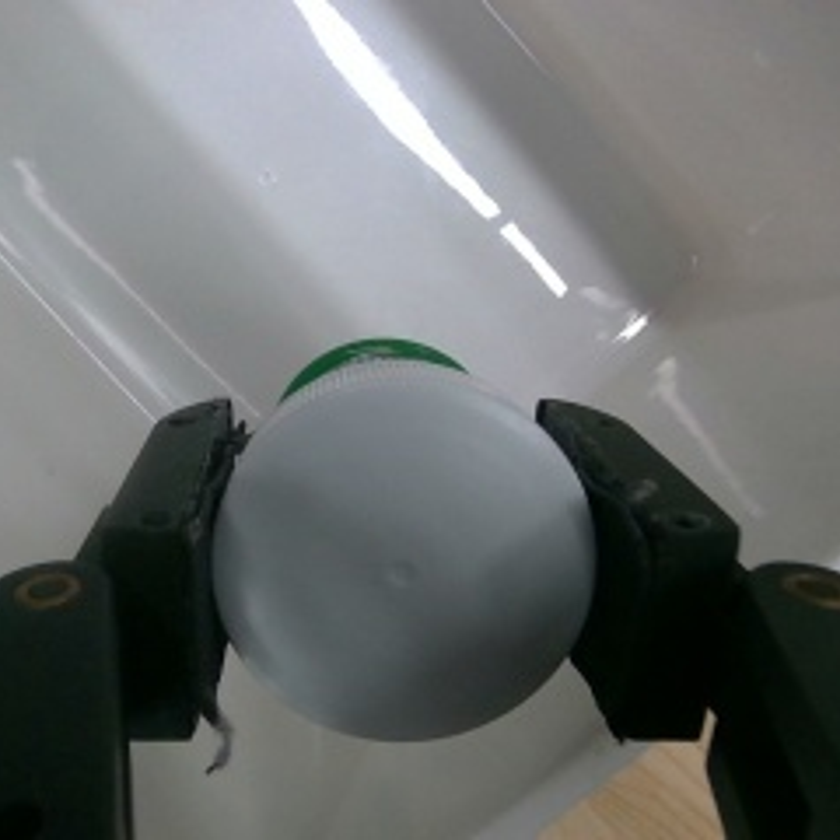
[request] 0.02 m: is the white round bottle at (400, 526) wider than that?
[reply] yes
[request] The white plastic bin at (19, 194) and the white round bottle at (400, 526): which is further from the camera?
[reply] the white plastic bin
